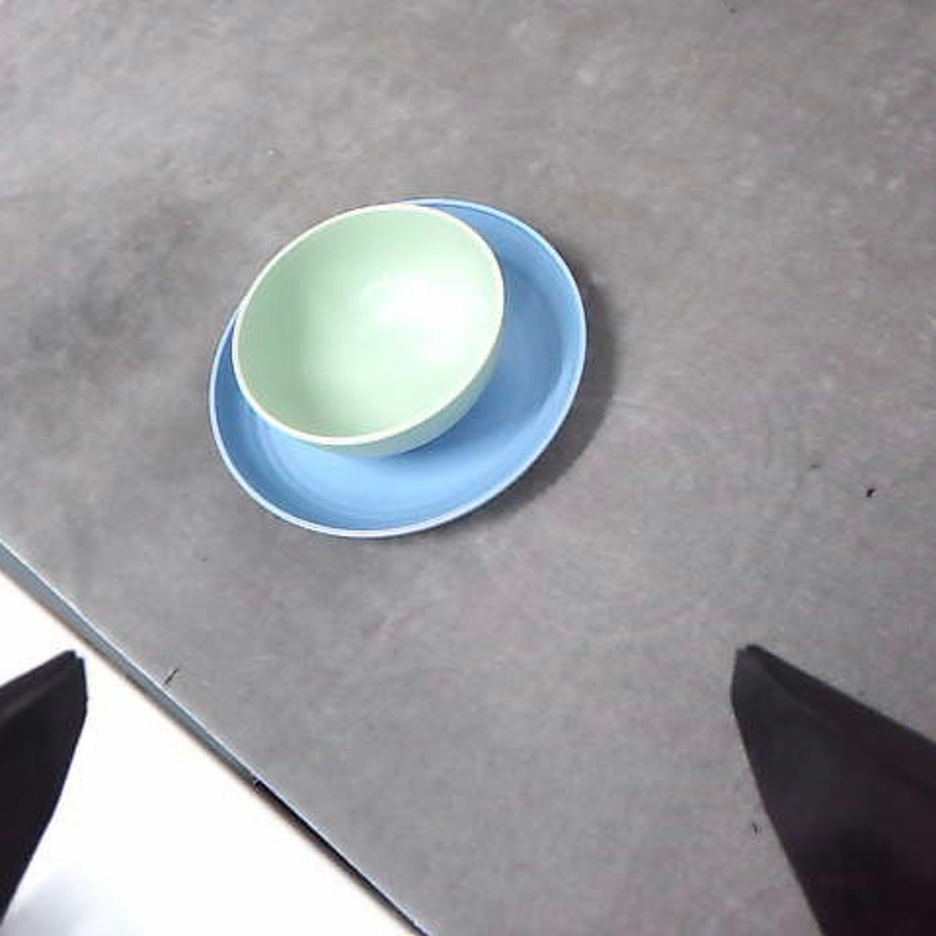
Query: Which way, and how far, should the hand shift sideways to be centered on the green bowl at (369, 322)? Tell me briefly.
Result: 0.9 inches to the left or so.
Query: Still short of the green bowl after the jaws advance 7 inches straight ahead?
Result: Yep
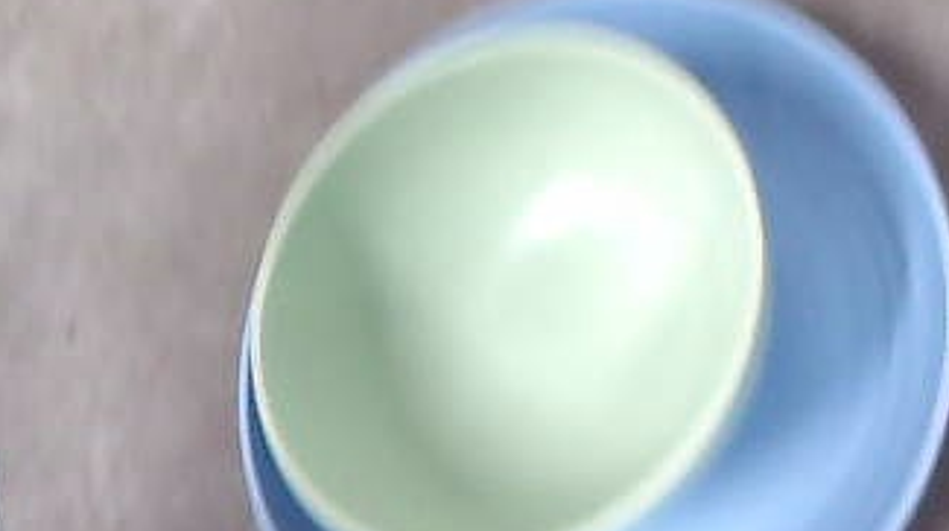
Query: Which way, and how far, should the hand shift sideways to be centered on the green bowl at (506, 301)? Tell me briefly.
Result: 0.3 inches to the right or so.
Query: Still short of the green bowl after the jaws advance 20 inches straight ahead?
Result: Nope
